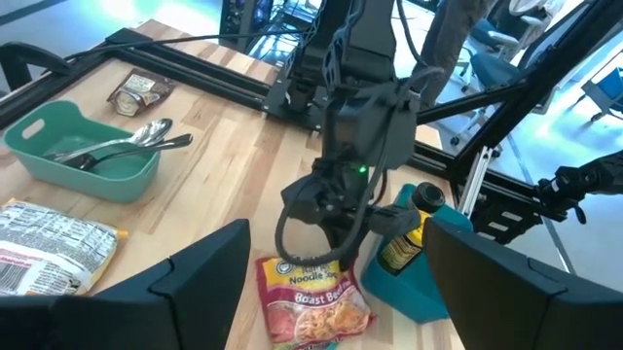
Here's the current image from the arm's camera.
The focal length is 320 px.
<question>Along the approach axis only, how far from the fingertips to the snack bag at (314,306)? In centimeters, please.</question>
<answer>18.6 cm</answer>
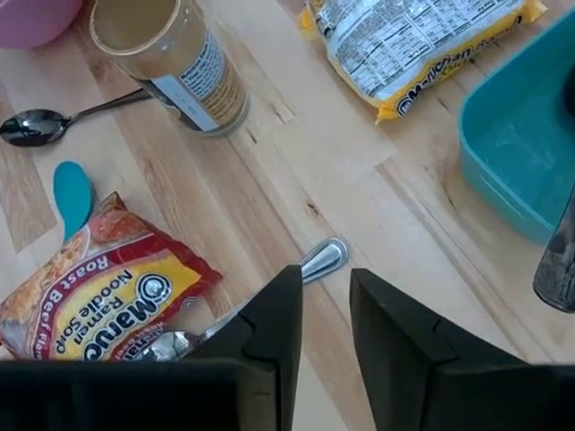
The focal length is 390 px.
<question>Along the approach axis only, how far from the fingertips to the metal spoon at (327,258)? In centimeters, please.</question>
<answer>14.4 cm</answer>
